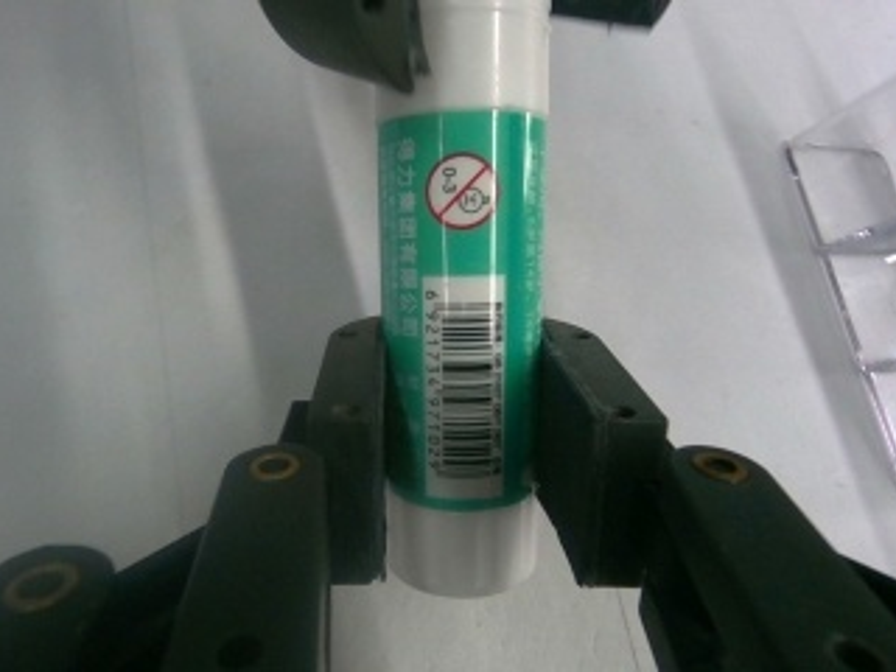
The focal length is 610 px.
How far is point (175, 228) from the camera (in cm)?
12.9
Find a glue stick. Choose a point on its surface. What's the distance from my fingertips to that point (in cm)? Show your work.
Where the fingertips would meet: at (453, 370), depth ≈ 11.2 cm
Glue stick: at (460, 130), depth ≈ 7.2 cm
Forward = object depth − fingertip depth = 7.2 − 11.2 = -4.0 cm
Right of the fingertips ≈ -0.2 cm
Down from the fingertips ≈ -3.1 cm
Straight-line distance = √(forward² + right² + down²) = √((-4.0)² + (-0.2)² + (-3.1)²) = 5.1 cm
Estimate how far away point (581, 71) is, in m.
0.188
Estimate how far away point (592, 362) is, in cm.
7.9
